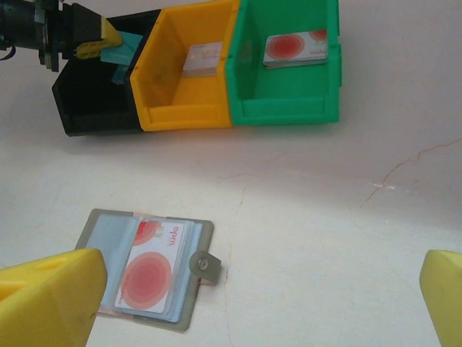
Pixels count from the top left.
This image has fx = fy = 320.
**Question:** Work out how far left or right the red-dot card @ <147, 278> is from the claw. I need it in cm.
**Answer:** 11.3 left

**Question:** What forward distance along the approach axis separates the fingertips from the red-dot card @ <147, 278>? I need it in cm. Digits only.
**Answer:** 15.4

